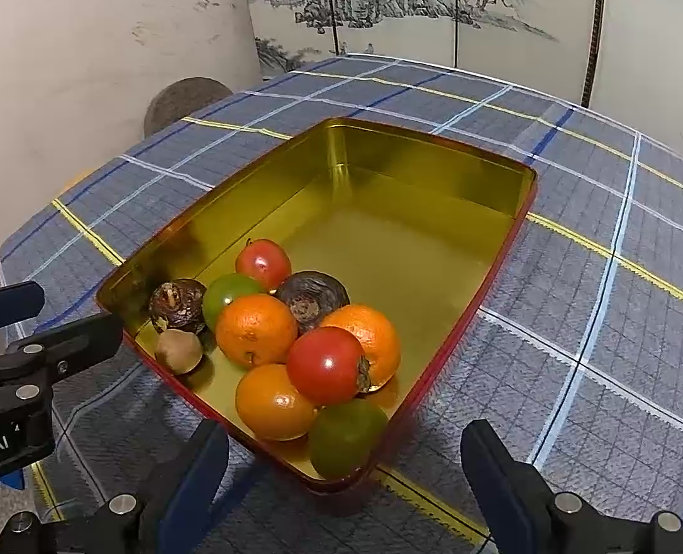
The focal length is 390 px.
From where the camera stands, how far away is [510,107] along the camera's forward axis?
43.7 cm

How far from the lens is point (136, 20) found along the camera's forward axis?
116.4 centimetres

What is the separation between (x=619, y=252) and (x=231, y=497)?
30.1 centimetres

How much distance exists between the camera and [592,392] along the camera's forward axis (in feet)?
0.549

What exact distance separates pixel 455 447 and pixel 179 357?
0.145 metres

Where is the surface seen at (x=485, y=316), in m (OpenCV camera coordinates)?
(0.082, 0.021, 0.210)

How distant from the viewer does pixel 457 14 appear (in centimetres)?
92.8

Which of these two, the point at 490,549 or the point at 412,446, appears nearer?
the point at 490,549

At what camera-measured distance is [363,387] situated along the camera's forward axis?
0.141 metres

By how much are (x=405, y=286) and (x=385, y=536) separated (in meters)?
0.141

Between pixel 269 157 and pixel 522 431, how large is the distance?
23.9 cm

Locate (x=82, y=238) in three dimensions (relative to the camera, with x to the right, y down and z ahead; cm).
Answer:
(-25.6, -4.6, 32.1)

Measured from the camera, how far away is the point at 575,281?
22.2 cm

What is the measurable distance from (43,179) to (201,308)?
1.540 meters

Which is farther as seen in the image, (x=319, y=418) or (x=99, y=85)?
(x=99, y=85)

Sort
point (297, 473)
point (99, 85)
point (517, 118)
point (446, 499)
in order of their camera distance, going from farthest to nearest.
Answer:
point (99, 85)
point (517, 118)
point (446, 499)
point (297, 473)

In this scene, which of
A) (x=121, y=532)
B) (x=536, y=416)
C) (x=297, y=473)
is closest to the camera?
(x=121, y=532)

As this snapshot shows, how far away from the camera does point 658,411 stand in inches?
5.94

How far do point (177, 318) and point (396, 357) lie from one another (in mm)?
124

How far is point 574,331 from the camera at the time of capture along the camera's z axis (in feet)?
0.642

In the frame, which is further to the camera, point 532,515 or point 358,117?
point 358,117

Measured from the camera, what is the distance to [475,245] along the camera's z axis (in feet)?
0.822

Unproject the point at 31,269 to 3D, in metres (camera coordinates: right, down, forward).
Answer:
(-0.314, -0.019, 0.301)
